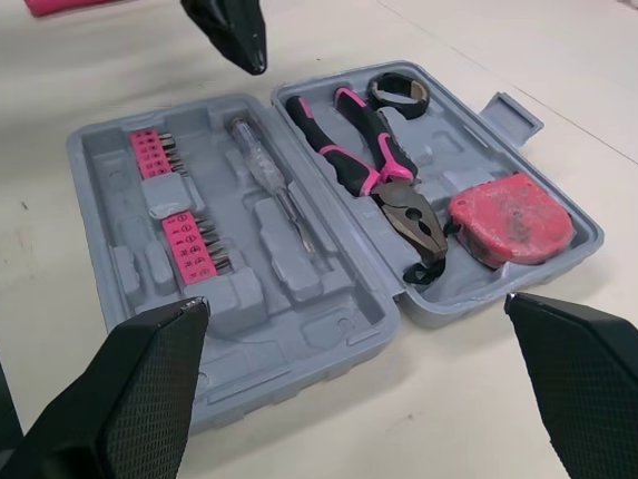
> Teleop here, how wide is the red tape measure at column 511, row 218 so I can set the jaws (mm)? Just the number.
63
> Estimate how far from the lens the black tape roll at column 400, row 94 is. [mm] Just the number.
320
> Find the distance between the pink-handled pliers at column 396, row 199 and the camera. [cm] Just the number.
24.4
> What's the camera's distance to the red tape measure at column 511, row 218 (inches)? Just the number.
9.1
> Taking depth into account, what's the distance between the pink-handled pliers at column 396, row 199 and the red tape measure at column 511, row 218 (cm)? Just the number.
6.1
